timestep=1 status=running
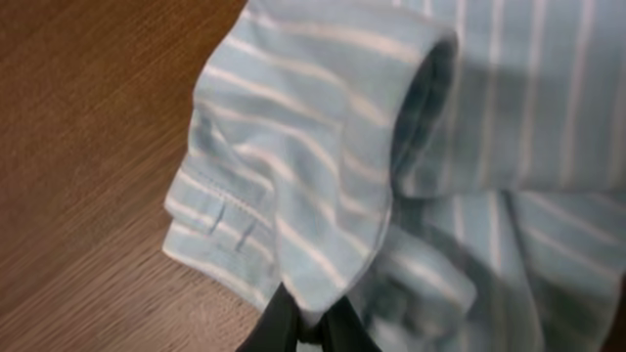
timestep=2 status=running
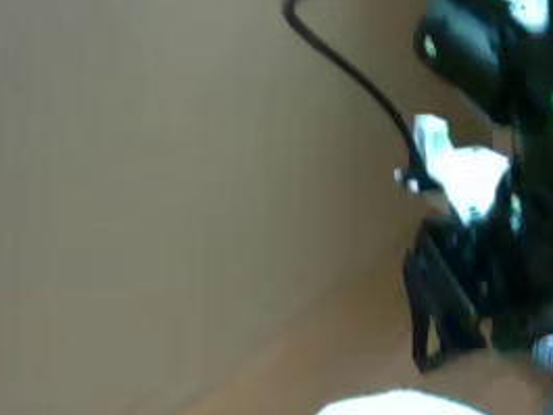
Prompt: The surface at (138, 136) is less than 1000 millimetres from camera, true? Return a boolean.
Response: true

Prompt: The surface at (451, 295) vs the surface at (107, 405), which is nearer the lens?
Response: the surface at (451, 295)

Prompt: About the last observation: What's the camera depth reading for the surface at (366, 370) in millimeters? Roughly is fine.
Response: 662 millimetres

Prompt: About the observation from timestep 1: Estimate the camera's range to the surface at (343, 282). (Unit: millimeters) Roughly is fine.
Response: 88 millimetres

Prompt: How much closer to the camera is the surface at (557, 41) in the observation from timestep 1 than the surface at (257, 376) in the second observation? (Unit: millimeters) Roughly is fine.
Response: 576 millimetres

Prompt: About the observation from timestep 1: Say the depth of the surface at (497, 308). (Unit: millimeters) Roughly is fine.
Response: 112 millimetres

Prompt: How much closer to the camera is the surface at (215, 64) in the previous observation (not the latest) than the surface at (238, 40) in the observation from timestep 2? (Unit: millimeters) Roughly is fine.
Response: 478 millimetres

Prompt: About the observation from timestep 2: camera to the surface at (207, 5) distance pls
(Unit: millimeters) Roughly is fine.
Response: 599 millimetres

